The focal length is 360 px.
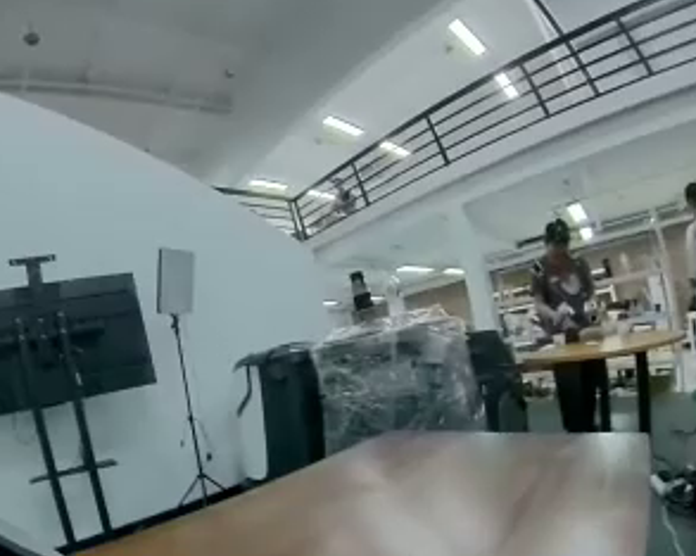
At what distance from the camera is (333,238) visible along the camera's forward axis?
5429 mm

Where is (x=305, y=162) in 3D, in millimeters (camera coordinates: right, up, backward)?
(-776, 2395, -7844)

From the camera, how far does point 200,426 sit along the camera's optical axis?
6.926ft

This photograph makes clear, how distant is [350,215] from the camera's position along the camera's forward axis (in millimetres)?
5421

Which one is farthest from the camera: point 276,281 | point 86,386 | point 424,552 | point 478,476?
point 276,281

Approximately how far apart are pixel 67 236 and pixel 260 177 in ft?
20.285

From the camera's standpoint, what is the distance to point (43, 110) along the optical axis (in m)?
1.981

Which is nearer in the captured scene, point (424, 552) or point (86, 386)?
point (424, 552)

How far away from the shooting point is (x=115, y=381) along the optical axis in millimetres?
1513

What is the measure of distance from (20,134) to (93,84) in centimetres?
346.8

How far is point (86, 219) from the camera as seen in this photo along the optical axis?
196.0 cm

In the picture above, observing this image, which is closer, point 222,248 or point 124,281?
point 124,281

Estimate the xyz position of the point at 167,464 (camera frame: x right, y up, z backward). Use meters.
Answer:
(-1.067, -1.151, -1.829)

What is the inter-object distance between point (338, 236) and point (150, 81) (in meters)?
3.667

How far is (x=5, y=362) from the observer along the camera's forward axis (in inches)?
44.21

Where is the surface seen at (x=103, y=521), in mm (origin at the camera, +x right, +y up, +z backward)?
(-1079, -1132, -1136)

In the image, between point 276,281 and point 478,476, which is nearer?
point 478,476

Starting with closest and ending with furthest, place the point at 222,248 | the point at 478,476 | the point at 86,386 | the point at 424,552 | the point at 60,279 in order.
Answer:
the point at 424,552
the point at 478,476
the point at 86,386
the point at 60,279
the point at 222,248

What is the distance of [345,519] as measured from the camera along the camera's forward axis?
1.450 ft

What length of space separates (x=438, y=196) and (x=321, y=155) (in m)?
3.793

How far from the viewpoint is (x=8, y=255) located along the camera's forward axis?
147.7 centimetres

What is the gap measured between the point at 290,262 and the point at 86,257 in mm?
1865

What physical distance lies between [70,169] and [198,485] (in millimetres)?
2360
